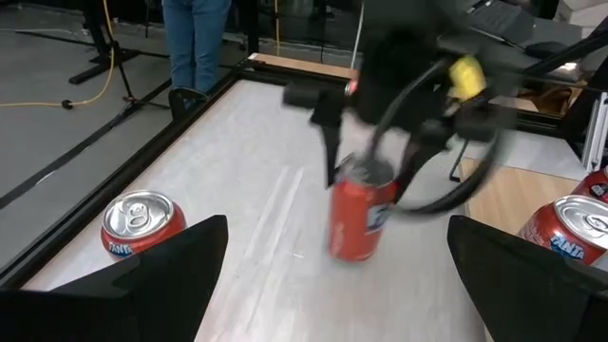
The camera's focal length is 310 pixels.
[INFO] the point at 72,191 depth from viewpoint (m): 1.513
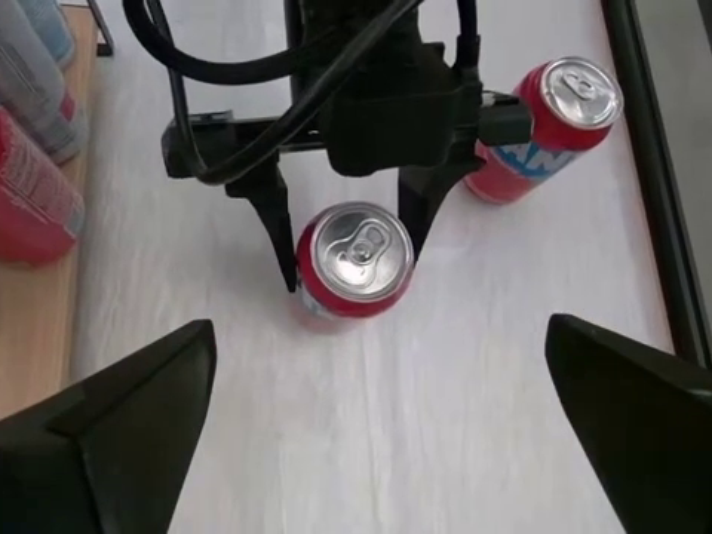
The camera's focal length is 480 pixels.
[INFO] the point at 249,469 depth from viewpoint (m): 0.330
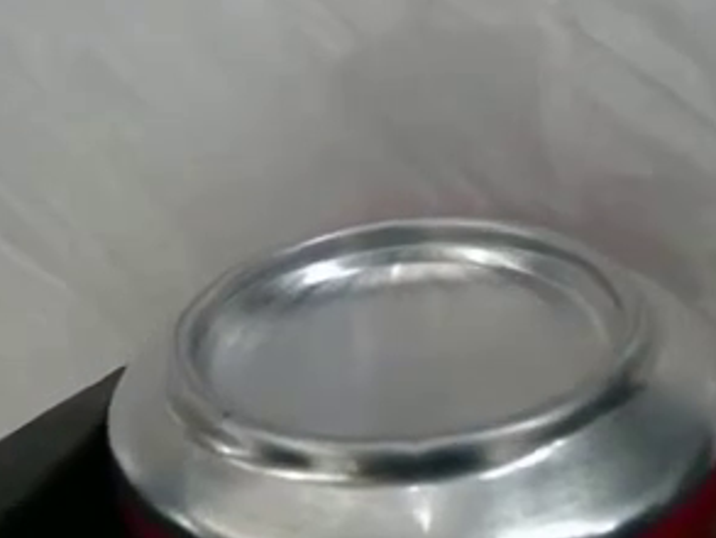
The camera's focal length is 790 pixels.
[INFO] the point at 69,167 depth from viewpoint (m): 0.148
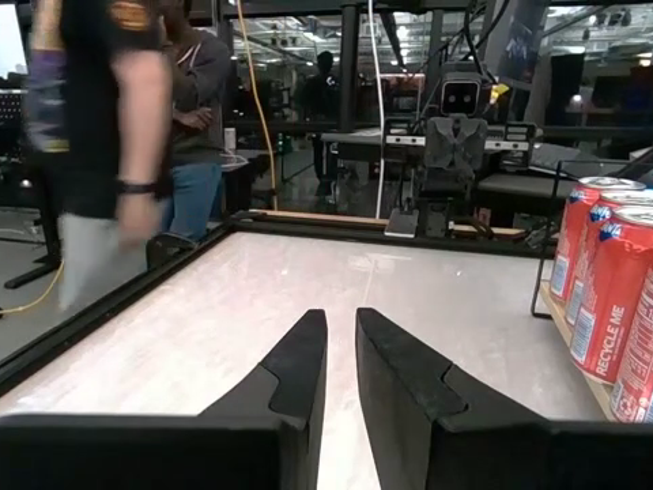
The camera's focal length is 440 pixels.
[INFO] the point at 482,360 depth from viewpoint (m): 0.439
